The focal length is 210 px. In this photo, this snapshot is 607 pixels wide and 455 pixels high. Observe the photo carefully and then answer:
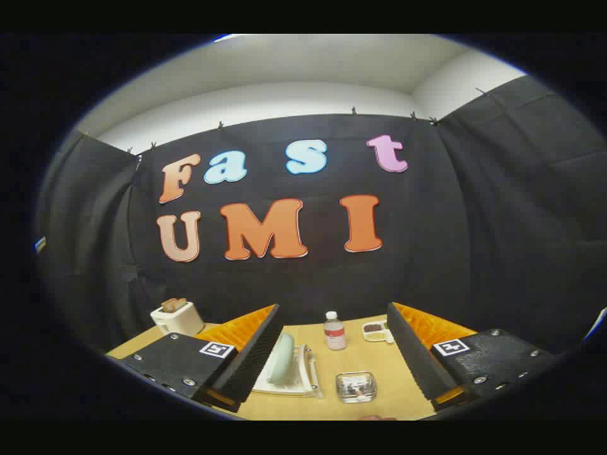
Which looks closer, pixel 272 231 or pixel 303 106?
pixel 272 231

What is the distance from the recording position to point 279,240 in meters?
0.81

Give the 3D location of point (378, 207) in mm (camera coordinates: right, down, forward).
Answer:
(303, -96, 801)

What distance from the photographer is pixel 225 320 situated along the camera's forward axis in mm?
815

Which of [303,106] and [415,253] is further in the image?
[303,106]

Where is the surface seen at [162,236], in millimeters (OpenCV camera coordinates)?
(-693, 38, 838)

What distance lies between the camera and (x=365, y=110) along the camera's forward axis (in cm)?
102.4

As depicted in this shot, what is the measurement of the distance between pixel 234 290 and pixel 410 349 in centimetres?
85.1

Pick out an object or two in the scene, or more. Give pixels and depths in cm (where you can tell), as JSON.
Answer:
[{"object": "tan table", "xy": [386, 385], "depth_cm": 31.7}, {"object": "dish rack", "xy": [298, 382]}]

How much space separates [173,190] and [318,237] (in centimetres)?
73.9

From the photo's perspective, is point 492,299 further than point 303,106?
No

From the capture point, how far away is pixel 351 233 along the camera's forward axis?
0.80m

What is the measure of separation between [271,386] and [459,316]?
0.97 meters

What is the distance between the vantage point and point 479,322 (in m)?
0.65

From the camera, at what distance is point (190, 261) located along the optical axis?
32.69 inches

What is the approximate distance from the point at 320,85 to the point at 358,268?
50.19 inches

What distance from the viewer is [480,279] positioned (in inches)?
26.77

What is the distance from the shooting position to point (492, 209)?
59.7cm
